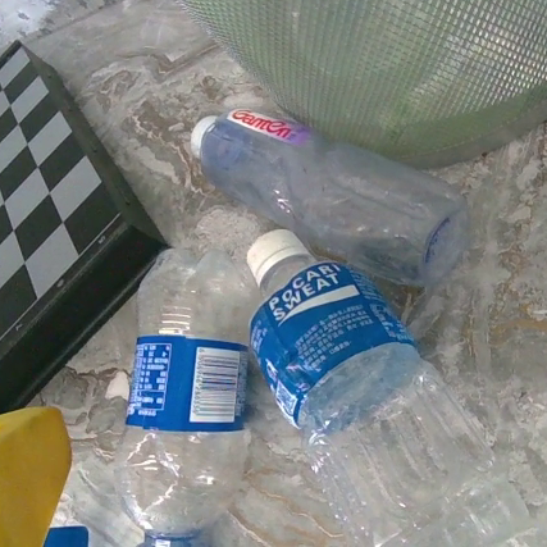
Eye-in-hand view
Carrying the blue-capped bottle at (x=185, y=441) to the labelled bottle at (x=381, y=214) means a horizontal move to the right in the frame.
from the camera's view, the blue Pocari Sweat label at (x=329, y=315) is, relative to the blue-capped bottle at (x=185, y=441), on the right.
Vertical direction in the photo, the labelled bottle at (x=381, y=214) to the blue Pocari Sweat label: down.
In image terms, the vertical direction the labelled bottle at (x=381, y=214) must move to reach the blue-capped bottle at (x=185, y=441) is down.
